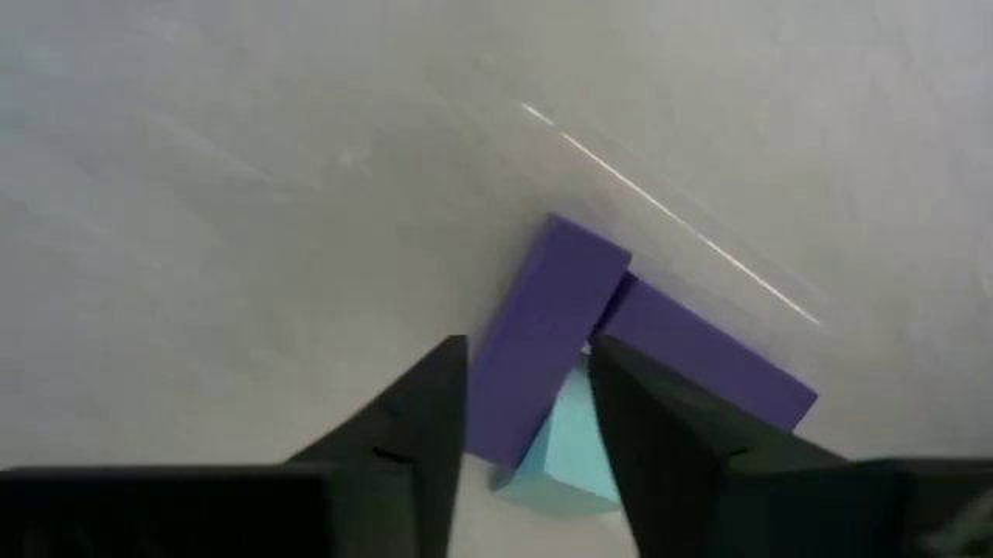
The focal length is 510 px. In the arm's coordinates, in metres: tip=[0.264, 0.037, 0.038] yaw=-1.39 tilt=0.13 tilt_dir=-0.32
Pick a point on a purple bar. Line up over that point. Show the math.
Purple bar: at (539, 337)
Going straight down, the gripper lands at: (522, 306)
Gap right in the image ≈ 0.004 m
Gap up in the image ≈ -0.010 m
Image right, in the arm's axes = (cos(yaw), sin(yaw)) = (cos(-1.39), sin(-1.39)) = (0.180, -0.984)
Image up, in the arm's axes = (-sin(yaw), cos(yaw)) = (0.984, 0.180)
Move = gap right × image right + gap up × image up = 0.004 × (0.180, -0.984) + (-0.010) × (0.984, 0.180) = (-0.009, -0.006) m
Target = tip + move = (0.264, 0.037) + (-0.009, -0.006) = (0.255, 0.031) m
Distance to move = √((-0.009)² + (-0.006)²) = 0.011 m
Lined up to begin with (within 0.02 m)? 0.011 < 0.02, so yes
